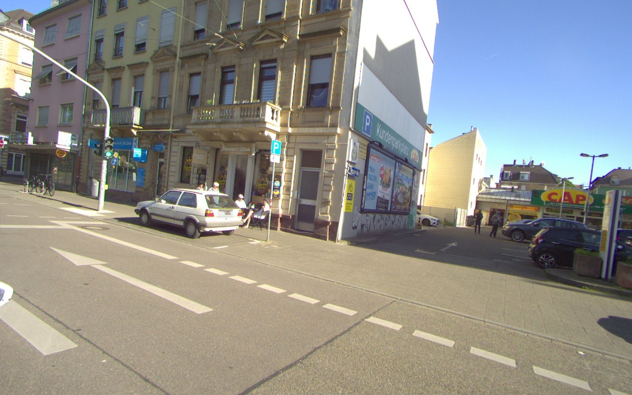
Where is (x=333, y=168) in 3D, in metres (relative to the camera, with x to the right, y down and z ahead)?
(0.60, -1.40, 12.33)

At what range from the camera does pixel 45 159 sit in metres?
26.6

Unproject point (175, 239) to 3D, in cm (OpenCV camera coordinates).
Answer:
(-425, 96, 972)

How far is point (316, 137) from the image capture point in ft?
41.8

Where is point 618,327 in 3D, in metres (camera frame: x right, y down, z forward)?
(5.45, 2.11, 5.89)

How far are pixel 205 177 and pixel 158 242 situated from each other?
7.02 meters

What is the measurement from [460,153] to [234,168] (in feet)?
119

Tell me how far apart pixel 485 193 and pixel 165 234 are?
5336 cm

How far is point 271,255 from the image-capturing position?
29.0 feet

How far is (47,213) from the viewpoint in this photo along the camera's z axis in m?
11.9

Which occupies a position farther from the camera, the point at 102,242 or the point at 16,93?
the point at 16,93

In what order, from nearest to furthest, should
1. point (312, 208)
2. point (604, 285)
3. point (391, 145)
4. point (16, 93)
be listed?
point (604, 285)
point (312, 208)
point (391, 145)
point (16, 93)

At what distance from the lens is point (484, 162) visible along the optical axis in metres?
53.2

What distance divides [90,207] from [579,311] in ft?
59.8

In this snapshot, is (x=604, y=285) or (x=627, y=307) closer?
(x=627, y=307)

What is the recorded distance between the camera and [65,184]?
23142 mm

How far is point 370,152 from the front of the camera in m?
13.8

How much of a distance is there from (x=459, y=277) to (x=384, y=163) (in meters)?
8.02

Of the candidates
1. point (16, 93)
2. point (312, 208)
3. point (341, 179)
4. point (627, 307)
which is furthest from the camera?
point (16, 93)

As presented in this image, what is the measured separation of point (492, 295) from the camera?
7.06 metres

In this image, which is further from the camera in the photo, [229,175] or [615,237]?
[229,175]

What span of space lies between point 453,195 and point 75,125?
134 feet

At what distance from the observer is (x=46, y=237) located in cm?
763
